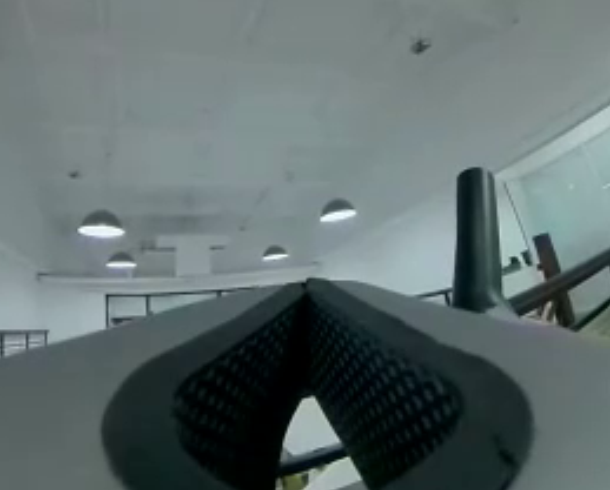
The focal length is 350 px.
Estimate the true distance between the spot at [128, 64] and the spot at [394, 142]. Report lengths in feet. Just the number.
12.3
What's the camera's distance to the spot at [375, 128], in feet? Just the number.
16.6
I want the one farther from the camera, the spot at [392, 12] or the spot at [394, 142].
spot at [394, 142]
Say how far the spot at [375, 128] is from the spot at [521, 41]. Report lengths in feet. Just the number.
8.1
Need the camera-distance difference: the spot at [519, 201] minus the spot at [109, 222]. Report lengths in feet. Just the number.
5.7
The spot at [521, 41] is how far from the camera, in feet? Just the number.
9.7
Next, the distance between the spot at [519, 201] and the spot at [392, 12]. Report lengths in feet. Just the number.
13.6
